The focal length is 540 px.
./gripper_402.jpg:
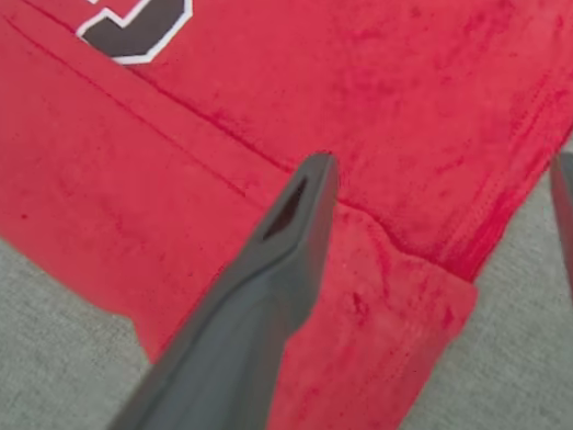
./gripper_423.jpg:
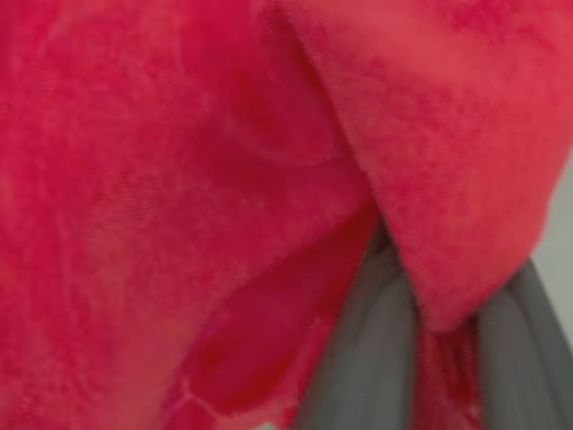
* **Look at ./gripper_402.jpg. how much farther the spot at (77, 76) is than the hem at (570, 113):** 1.4 in
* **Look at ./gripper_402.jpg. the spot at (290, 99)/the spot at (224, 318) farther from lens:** the spot at (290, 99)
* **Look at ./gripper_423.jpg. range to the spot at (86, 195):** 5.7 in
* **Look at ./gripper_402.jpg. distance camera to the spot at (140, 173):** 8.2 in
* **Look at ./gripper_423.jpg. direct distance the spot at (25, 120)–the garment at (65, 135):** 0.4 in
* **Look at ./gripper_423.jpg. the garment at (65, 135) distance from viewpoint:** 5.6 in
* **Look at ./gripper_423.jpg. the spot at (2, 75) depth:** 5.6 in
